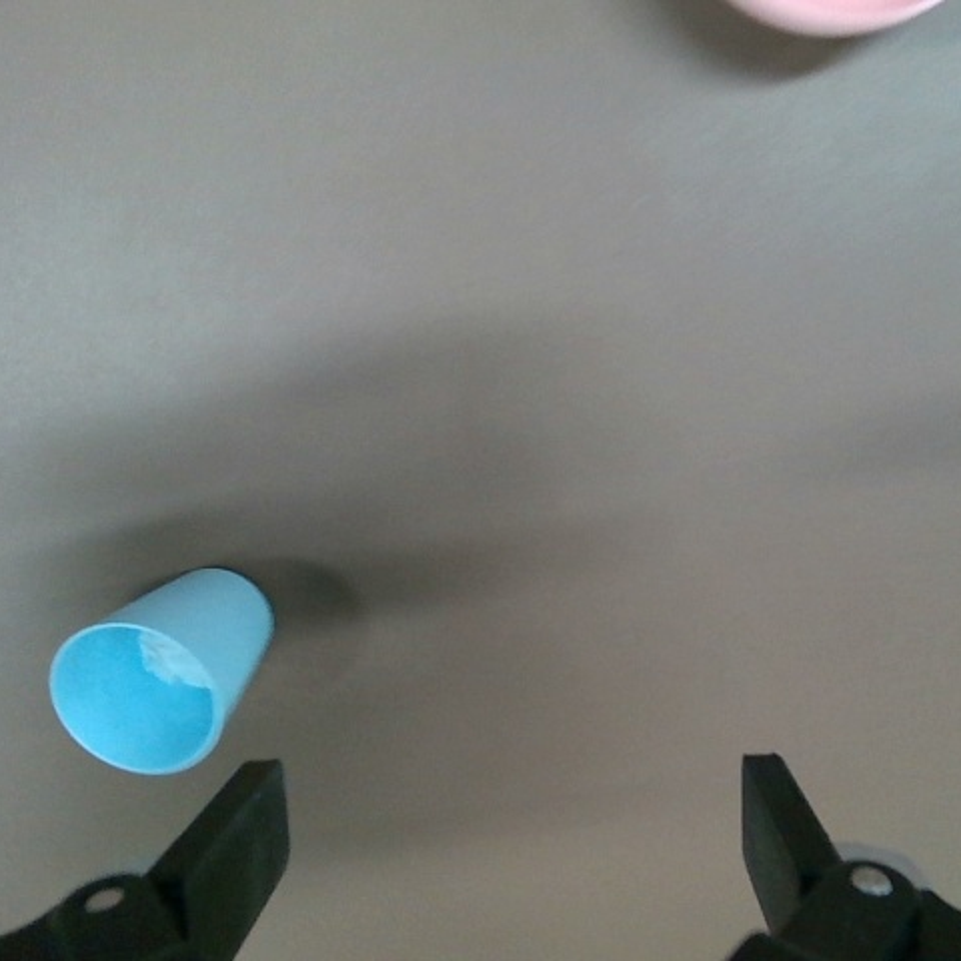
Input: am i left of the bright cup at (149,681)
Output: No.
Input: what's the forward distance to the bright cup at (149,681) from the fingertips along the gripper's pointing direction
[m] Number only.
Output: 0.201
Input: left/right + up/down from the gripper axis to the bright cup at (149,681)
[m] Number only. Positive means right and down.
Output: -0.189, 0.059
